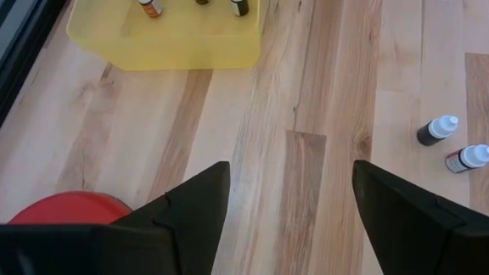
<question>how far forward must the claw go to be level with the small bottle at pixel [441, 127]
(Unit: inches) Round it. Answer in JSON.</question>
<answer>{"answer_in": 5}</answer>
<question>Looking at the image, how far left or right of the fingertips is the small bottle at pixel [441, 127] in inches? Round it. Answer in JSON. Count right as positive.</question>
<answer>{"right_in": 5}</answer>
